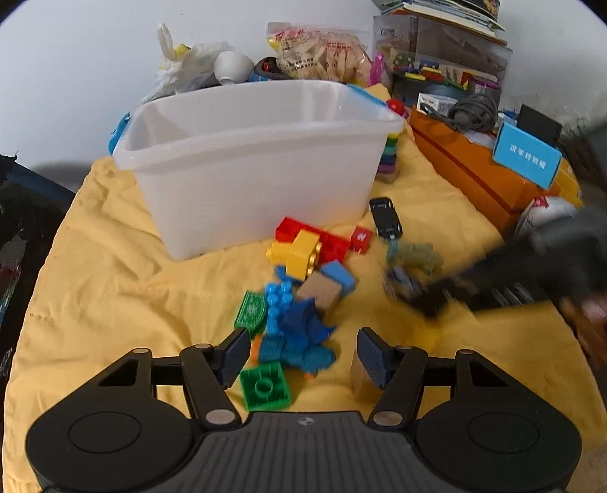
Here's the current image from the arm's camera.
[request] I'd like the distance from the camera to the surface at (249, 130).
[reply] It's roughly 0.188m from the lens.
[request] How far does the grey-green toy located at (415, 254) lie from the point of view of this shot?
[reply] 0.262m.
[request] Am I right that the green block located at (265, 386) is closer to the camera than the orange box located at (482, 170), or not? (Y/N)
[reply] Y
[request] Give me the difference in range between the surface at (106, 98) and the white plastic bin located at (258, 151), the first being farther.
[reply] Around 0.306m deeper.
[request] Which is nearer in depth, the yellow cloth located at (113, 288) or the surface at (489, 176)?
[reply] That's the yellow cloth located at (113, 288).
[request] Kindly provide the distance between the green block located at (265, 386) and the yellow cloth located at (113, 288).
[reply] About 0.177m.
